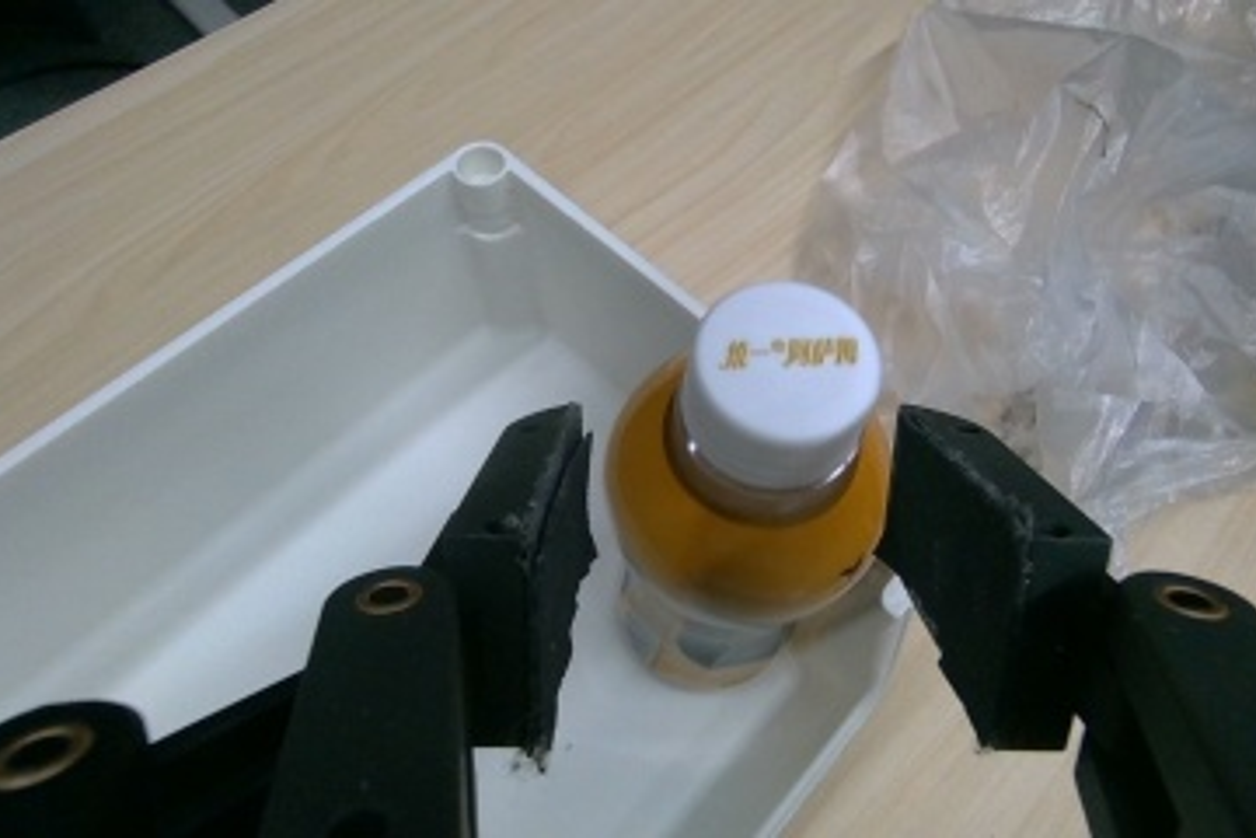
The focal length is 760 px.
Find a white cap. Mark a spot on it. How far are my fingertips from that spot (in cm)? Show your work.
Where the fingertips would meet: pixel (738, 469), depth ≈ 11.4 cm
White cap: pixel (779, 382), depth ≈ 11.3 cm
Forward = object depth - fingertip depth = 11.3 - 11.4 = -0.1 cm
Right of the fingertips ≈ 0.6 cm
Down from the fingertips ≈ -1.3 cm
Total distance = √(forward² + right² + down²) = √((-0.1)² + 0.6² + (-1.3)²) = 1.4 cm
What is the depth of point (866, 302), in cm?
28.5
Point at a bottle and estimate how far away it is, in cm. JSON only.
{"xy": [751, 525], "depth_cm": 13.3}
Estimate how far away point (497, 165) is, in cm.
25.2
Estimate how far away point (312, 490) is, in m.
0.276
